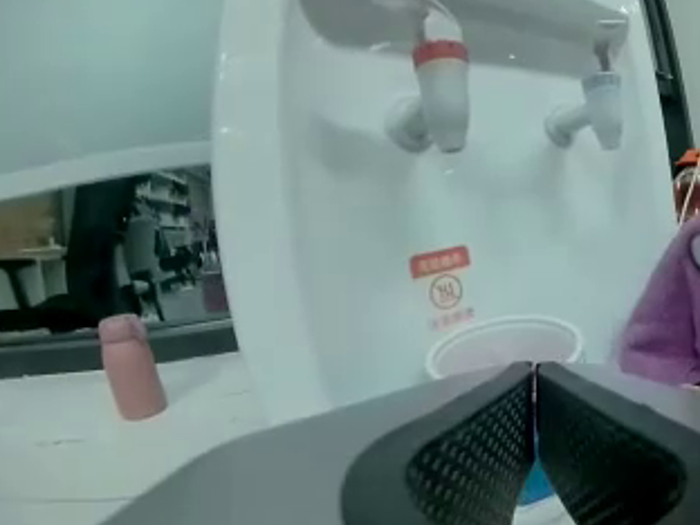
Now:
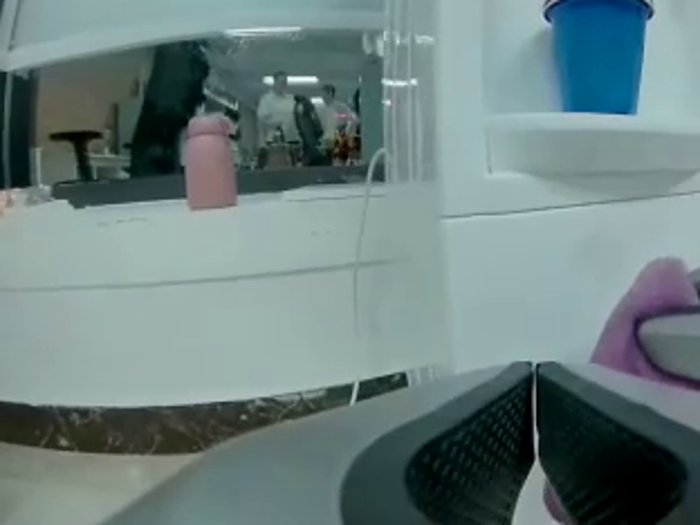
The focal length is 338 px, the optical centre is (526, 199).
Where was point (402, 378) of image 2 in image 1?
out of view
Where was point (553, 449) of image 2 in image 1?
on the gripper
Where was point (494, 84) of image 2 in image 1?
hidden
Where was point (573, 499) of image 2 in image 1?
on the gripper
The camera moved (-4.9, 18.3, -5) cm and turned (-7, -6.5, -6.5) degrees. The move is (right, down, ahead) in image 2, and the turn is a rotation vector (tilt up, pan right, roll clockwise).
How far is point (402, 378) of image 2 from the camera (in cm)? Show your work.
Same point in image 1: out of view, so can't triangulate
Depth by eye ≈ 48.7 cm
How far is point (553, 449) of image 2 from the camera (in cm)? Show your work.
Same point in image 1: it moves with the camera, so can't triangulate
Depth by eye ≈ 9.1 cm
